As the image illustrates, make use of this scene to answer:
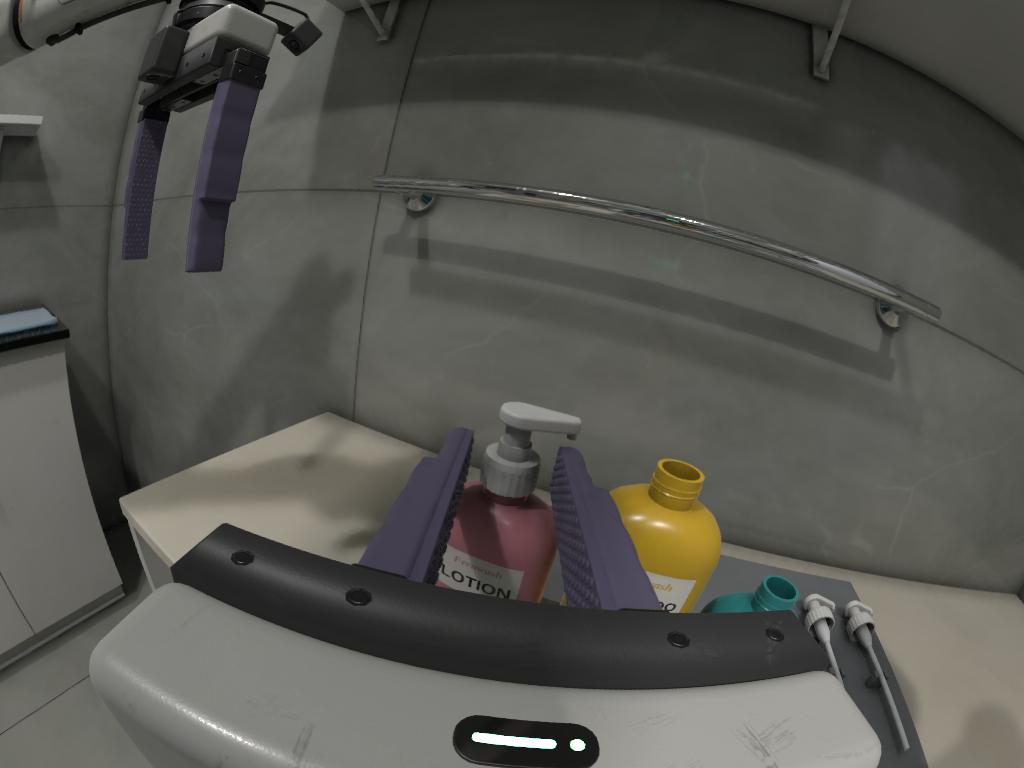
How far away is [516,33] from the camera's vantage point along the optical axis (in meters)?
0.39

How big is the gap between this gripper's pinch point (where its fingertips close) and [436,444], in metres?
0.35

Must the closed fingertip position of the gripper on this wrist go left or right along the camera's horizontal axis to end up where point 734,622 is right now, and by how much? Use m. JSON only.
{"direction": "right", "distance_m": 0.046}

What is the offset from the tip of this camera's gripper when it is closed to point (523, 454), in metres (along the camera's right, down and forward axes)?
(0.005, -0.004, -0.008)

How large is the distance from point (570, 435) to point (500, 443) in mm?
34

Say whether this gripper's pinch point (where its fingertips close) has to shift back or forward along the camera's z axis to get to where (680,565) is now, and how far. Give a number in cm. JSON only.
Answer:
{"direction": "back", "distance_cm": 4.1}

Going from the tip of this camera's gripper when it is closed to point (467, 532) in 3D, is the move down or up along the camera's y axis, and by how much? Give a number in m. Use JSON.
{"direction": "down", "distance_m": 0.035}

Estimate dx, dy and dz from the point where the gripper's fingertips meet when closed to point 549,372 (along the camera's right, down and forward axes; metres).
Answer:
(0.042, -0.051, 0.268)

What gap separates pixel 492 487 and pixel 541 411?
4.3cm

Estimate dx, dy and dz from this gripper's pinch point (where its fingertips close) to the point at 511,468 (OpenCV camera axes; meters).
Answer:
(-0.001, 0.002, -0.013)

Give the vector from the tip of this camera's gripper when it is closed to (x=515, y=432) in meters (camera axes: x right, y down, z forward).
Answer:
(0.001, -0.015, -0.010)

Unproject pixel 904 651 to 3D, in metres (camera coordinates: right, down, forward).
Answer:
(0.413, 0.282, 0.237)

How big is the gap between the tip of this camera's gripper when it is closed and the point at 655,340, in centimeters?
28.2

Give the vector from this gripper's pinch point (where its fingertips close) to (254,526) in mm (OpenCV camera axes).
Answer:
(-235, 92, 114)

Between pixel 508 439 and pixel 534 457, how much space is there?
1.8 centimetres

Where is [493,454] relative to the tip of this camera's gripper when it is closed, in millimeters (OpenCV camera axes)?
(-9, -4, -4)

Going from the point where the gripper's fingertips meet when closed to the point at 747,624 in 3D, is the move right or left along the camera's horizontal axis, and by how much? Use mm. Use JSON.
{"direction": "right", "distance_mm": 49}

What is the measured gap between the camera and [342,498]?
400 millimetres

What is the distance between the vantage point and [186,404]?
0.76m

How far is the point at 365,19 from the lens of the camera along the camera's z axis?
44.4 cm
